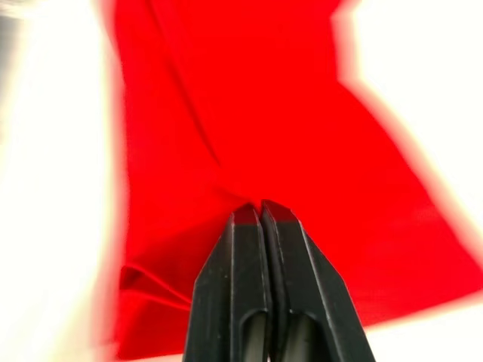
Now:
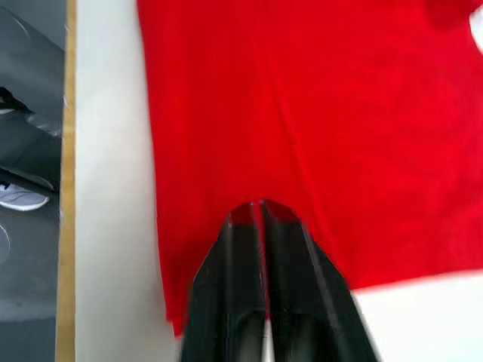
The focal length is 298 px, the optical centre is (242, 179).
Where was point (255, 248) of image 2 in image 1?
on the gripper
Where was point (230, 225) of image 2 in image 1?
on the gripper
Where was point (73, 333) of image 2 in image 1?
out of view
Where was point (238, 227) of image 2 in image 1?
on the gripper
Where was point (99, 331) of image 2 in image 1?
out of view
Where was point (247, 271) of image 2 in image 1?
on the gripper
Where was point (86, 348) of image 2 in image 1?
out of view
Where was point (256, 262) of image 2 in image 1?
on the gripper
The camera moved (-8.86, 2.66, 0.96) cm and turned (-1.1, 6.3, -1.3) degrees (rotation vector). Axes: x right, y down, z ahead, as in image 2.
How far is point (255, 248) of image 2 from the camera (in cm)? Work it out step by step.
Match in image 1: it moves with the camera, so can't triangulate
Estimated depth ≈ 6.8 cm
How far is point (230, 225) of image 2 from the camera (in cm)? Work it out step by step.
Match in image 1: it moves with the camera, so can't triangulate
Estimated depth ≈ 7.6 cm
